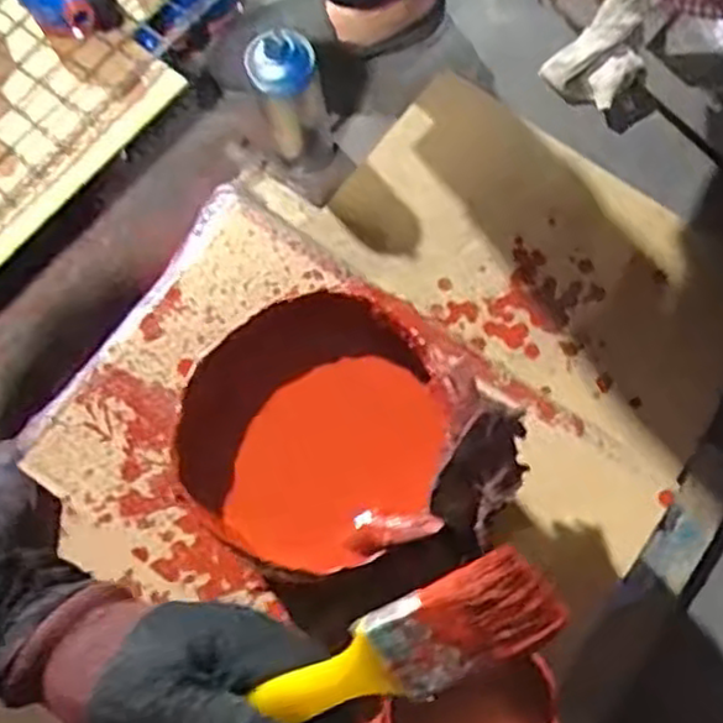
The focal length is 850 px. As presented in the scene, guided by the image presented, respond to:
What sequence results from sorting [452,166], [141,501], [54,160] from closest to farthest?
[141,501] < [54,160] < [452,166]

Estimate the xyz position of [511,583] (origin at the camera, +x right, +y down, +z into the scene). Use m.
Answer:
(0.047, 0.070, 0.262)

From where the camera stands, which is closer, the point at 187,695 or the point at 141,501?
the point at 187,695

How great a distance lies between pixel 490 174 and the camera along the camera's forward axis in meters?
0.909

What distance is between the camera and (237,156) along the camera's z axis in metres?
0.944

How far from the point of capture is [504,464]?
442 millimetres

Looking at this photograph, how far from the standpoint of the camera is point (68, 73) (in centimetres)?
86.4

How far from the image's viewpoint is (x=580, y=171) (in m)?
0.883

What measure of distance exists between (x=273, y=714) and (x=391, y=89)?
0.833m

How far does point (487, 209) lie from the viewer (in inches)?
36.36

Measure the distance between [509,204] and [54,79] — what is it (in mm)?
470

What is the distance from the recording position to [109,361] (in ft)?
2.089

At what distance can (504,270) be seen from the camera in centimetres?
87.5

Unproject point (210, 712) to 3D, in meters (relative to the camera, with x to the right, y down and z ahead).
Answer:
(-0.058, 0.135, 0.329)

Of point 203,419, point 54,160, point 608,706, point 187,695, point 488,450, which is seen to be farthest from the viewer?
point 54,160

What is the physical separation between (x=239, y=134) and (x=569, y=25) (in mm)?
411

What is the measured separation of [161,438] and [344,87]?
0.566 meters

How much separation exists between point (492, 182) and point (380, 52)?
0.651 feet

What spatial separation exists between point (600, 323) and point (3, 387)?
2.012ft

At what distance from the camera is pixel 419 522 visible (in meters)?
0.424

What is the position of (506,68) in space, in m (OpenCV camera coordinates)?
(0.188, -0.378, 1.104)

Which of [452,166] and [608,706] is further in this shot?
[452,166]
